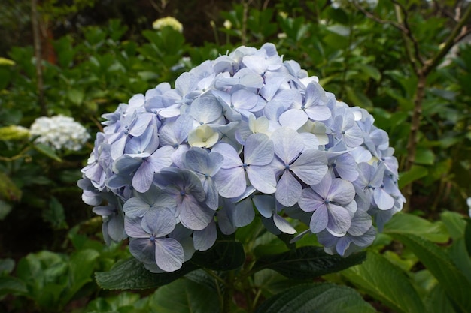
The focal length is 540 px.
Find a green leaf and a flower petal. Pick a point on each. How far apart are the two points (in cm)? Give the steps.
Green leaf: pixel (307, 263), depth ~ 40.0 cm
Flower petal: pixel (168, 254), depth ~ 32.2 cm
Difference across the image ~ 9.5 cm
Depth difference = 40.0 - 32.2 = 7.8 cm
Total distance = sqrt(difference across the image**2 + depth difference**2) = sqrt(9.5**2 + 7.8**2) = 12.3 cm
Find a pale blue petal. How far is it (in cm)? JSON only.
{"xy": [287, 144], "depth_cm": 32.4}
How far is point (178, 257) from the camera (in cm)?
32.2
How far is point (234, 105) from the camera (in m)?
0.343
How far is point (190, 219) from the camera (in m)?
0.317
